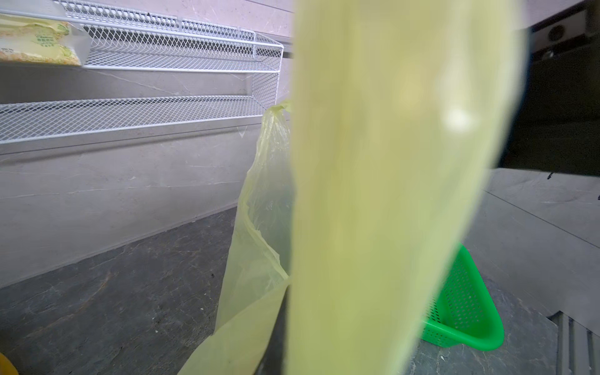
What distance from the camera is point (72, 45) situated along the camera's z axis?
9.32 inches

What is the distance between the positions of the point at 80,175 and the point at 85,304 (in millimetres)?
219

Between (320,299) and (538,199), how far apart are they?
674mm

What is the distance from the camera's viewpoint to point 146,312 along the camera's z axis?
381mm

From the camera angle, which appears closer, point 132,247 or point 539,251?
point 132,247

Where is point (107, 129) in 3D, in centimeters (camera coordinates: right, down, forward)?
(-27.5, -6.8, 30.0)

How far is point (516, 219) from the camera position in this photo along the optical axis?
54.2 centimetres

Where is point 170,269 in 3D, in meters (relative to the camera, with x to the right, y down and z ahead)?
(-0.277, 0.180, 0.451)

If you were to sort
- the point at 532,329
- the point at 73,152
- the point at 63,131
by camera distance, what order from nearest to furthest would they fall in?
the point at 63,131 → the point at 73,152 → the point at 532,329

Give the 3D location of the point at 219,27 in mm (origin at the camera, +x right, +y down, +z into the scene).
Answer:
(-154, -274, 405)

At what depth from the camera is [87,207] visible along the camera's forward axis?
418 mm

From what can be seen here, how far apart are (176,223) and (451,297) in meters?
0.689

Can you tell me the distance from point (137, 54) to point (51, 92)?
0.142 meters

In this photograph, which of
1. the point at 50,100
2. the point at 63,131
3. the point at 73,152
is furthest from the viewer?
the point at 73,152

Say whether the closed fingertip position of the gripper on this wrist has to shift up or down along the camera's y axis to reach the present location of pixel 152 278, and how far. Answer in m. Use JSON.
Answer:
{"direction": "down", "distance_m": 0.138}

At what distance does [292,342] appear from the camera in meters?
0.103

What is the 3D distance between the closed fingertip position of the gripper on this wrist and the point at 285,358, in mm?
37

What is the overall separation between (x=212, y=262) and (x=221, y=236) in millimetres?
72

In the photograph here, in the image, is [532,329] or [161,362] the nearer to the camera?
[161,362]

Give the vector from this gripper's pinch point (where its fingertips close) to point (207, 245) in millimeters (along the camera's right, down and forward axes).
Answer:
(-224, 99, 414)

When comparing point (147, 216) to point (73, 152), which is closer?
point (73, 152)

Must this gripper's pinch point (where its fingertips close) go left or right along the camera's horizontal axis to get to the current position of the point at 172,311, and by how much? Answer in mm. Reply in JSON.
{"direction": "left", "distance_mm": 234}

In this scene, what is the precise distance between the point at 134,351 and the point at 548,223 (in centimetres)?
88.9

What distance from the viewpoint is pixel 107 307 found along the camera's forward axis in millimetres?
376

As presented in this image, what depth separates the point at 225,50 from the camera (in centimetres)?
40.7

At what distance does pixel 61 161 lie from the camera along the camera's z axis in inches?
14.42

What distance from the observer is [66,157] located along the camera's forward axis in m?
0.368
